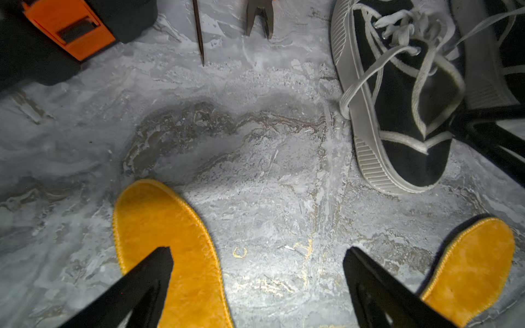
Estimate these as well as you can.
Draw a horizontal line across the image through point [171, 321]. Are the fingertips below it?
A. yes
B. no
B
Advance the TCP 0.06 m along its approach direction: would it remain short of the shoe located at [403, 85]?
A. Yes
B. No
A
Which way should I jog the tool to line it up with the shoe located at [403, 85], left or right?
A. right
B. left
A
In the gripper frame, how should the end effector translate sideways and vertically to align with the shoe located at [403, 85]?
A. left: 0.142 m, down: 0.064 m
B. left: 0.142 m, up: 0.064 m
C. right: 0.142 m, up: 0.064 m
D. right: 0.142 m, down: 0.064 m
C
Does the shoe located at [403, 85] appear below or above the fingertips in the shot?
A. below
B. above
B
